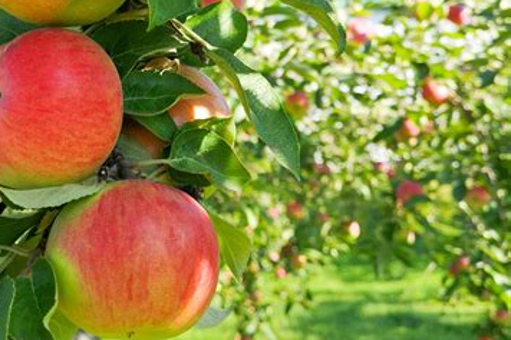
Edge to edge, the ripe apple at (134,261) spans 7.8 centimeters.
